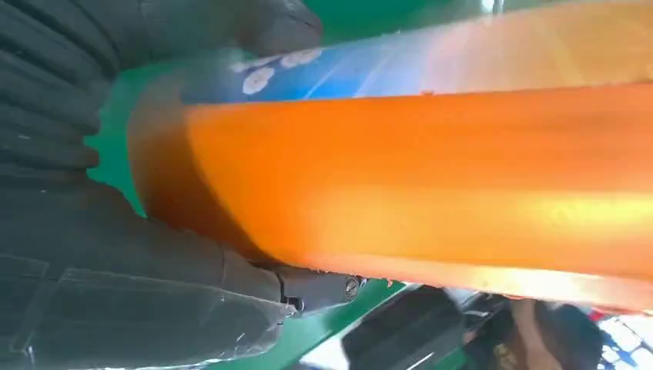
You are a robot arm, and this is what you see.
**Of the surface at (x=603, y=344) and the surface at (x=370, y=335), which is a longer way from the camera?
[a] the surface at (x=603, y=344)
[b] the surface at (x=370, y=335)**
a

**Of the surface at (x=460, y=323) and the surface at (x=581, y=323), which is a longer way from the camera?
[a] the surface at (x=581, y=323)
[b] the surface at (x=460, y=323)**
a

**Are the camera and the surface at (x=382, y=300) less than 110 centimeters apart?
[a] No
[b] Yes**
b

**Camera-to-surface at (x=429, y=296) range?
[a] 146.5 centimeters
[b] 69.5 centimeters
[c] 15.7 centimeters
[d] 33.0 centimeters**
b

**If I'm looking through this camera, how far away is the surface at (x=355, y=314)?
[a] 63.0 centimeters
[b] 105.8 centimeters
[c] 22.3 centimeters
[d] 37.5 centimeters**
a

